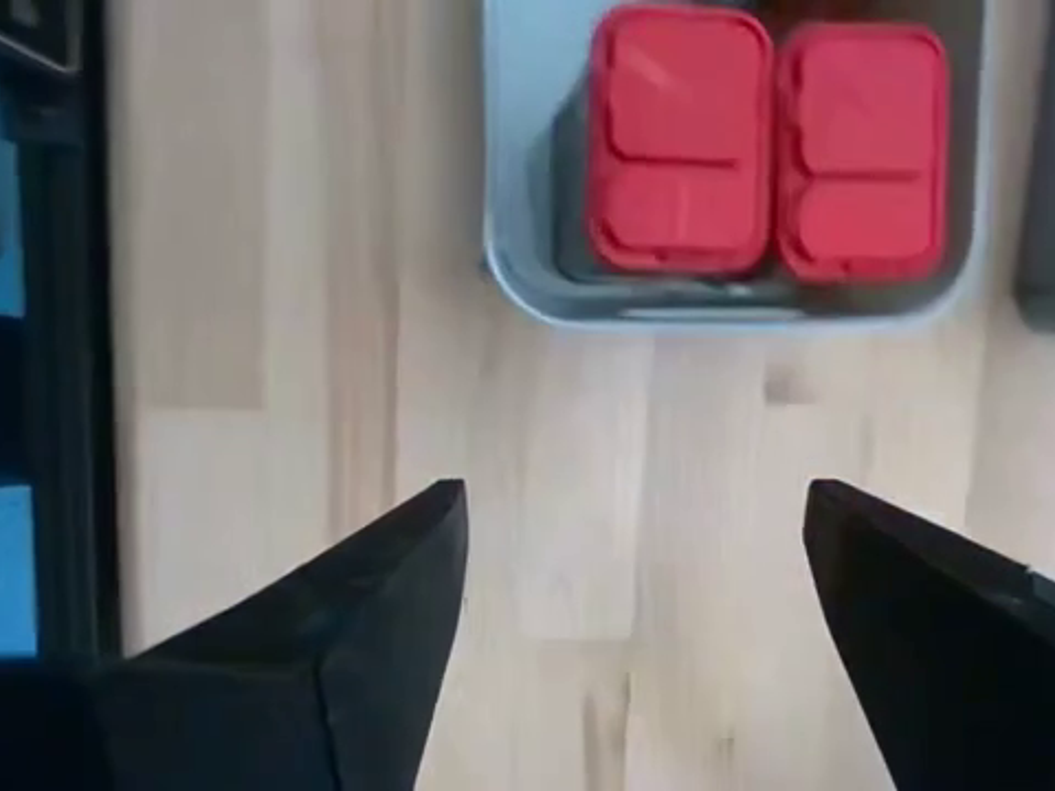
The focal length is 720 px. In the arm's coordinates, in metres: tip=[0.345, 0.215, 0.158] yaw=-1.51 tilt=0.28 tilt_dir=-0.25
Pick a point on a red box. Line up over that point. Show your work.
Red box: at (680, 56)
Where the gripper would land: (563, 404)
Offset right in the picture ≈ 0.024 m
Offset up in the picture ≈ 0.097 m
Picture right, in the arm's axes = (cos(yaw), sin(yaw)) = (cos(-1.51), sin(-1.51)) = (0.061, -0.998)
Picture up, in the arm's axes = (-sin(yaw), cos(yaw)) = (0.998, 0.061)
Move = offset right × picture right + offset up × picture up = 0.024 × (0.061, -0.998) + 0.097 × (0.998, 0.061) = (0.098, -0.018) m
Goal = tip + move = (0.345, 0.215) + (0.098, -0.018) = (0.443, 0.197) m
Length of the move = √(0.098² + (-0.018)²) = 0.100 m
Lined up before the move (within 0.02 m)? 0.100 ≥ 0.02, so no
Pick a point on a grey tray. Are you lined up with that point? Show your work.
Grey tray: at (528, 80)
Where the gripper would land: (563, 404)
Offset right in the picture ≈ -0.012 m
Offset up in the picture ≈ 0.118 m
Picture right, in the arm's axes = (cos(yaw), sin(yaw)) = (cos(-1.51), sin(-1.51)) = (0.061, -0.998)
Picture up, in the arm's axes = (-sin(yaw), cos(yaw)) = (0.998, 0.061)
Move = offset right × picture right + offset up × picture up = -0.012 × (0.061, -0.998) + 0.118 × (0.998, 0.061) = (0.117, 0.019) m
Goal = tip + move = (0.345, 0.215) + (0.117, 0.019) = (0.462, 0.234) m
Length of the move = √(0.117² + 0.019²) = 0.119 m
Lined up (within 0.02 m)? 0.119 ≥ 0.02, so no
